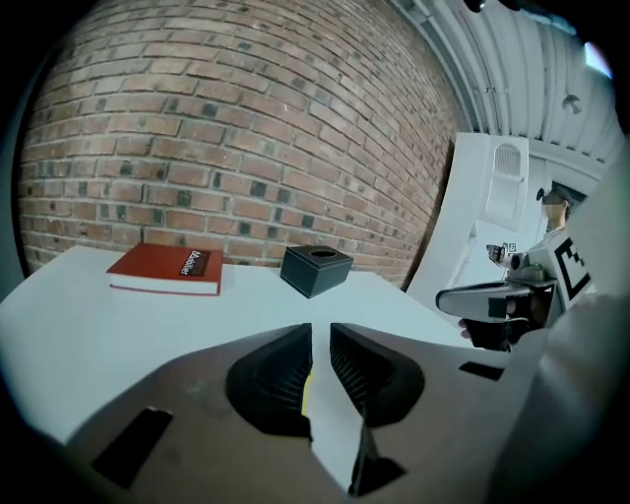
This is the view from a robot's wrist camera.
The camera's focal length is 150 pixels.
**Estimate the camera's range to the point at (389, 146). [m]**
0.523 metres.

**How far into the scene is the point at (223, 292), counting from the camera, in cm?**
28.3 centimetres.

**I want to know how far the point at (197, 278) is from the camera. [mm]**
241 millimetres.

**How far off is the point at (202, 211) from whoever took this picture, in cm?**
32.3 centimetres.

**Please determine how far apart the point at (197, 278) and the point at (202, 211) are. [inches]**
7.4 inches.

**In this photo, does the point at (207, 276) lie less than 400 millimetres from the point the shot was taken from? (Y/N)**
Y.

